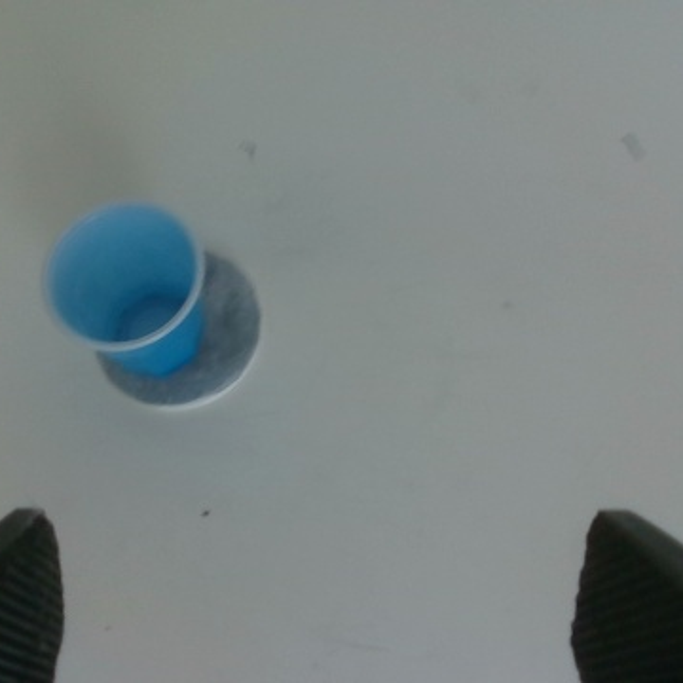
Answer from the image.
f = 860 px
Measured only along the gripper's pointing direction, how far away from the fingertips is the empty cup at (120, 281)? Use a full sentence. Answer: The fingertips would draw level with the empty cup at (120, 281) after a forward move of 31.1 centimeters.
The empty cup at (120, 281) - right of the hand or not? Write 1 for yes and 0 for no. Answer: 0
